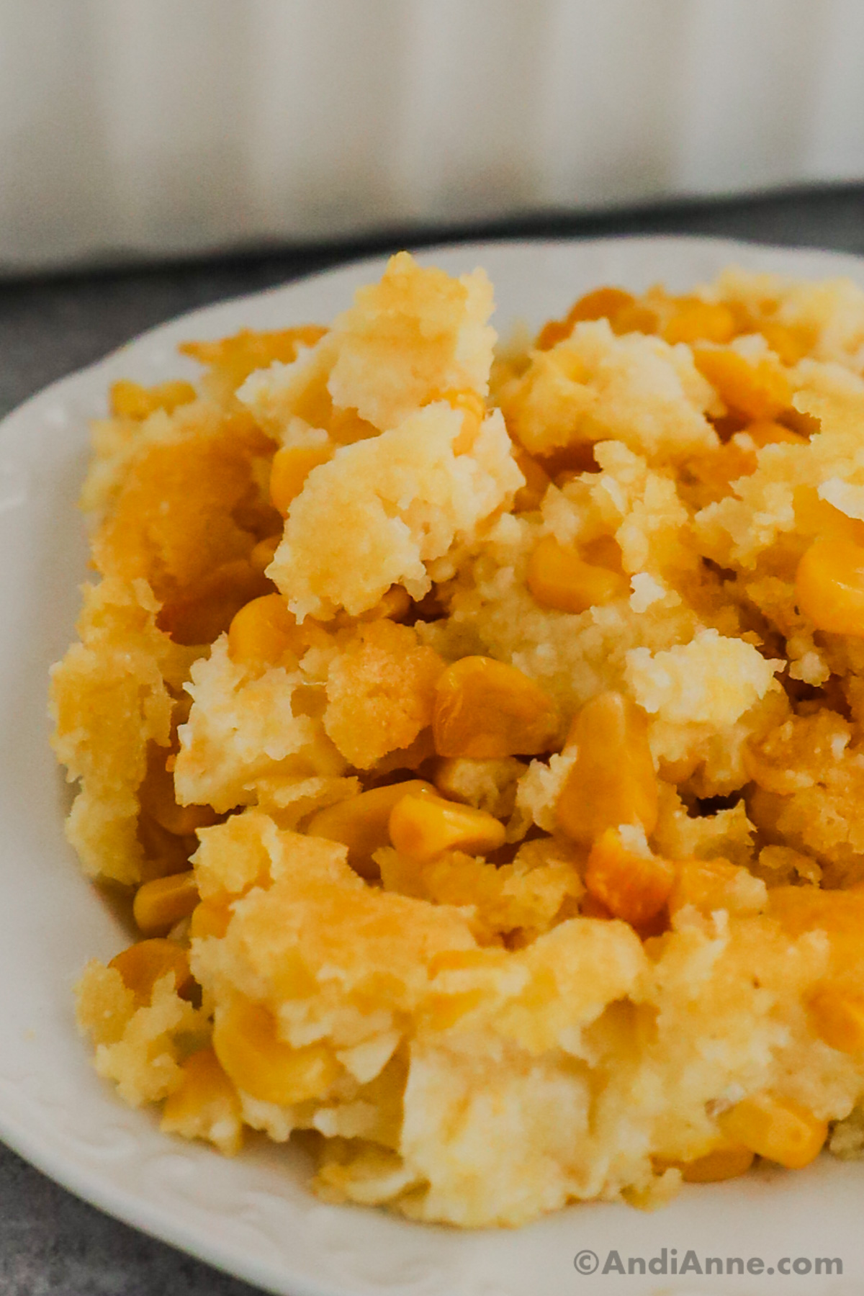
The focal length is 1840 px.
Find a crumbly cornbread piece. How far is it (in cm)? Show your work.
Pixel: (113, 719)
Edge pixels: (100, 875), (123, 582)
Size in the image = √((123 - 100)² + (875 - 582)²) = 294 px
Real size ≈ 2.2 cm
Depth = focal length × real size / size in the image = 1840 × 2.2 / 294 = 13.8 cm
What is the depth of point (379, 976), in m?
0.117
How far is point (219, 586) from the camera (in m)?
0.150
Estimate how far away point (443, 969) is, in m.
0.117
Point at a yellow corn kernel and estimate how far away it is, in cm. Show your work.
Pixel: (608, 771)
Edge pixels: (593, 842), (617, 693)
Size in the image = √((617 - 593)² + (842 - 693)²) = 151 px
Real size ≈ 1.0 cm
Depth = focal length × real size / size in the image = 1840 × 1.0 / 151 = 12.2 cm
